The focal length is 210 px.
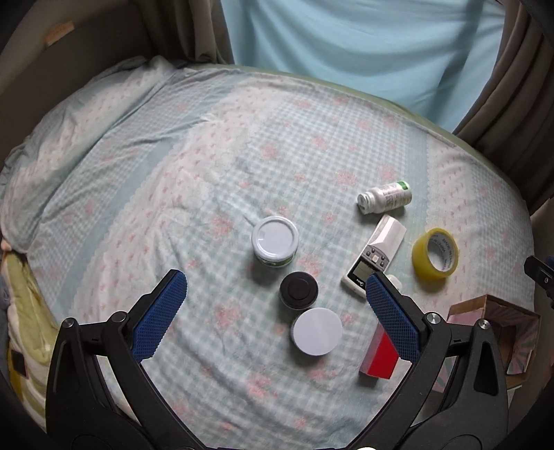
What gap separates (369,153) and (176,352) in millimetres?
554

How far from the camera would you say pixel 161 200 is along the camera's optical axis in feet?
1.280

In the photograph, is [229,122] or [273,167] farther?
[229,122]

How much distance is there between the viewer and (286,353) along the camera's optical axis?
0.864ft

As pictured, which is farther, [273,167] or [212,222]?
[273,167]

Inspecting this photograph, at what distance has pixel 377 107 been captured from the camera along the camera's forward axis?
531 millimetres

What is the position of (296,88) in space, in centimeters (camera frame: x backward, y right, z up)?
(-57.4, 6.1, 37.6)

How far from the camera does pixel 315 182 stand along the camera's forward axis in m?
0.410

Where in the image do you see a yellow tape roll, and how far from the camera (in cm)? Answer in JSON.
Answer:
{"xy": [434, 252], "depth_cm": 33.7}

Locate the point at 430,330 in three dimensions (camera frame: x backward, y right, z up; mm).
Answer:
(-60, 63, -48)

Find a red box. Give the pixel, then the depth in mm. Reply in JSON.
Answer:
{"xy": [380, 357], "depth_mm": 226}

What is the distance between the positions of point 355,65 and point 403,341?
3.177ft

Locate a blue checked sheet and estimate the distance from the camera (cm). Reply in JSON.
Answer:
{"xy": [225, 146], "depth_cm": 46.3}

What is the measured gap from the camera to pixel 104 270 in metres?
0.308

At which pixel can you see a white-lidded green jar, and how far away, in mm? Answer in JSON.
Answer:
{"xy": [275, 241], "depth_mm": 303}

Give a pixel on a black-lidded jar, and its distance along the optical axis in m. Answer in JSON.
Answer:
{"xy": [298, 289], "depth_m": 0.274}

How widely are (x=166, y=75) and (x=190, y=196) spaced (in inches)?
24.28

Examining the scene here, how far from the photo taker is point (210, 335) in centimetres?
27.3

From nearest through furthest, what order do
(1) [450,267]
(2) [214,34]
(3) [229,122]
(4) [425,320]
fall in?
(4) [425,320], (1) [450,267], (3) [229,122], (2) [214,34]

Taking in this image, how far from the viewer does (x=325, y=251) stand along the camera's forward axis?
1.134ft

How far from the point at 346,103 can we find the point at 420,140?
0.241 metres

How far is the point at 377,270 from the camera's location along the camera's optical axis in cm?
31.3

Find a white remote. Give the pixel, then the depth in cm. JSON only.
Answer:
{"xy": [373, 255], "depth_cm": 32.6}
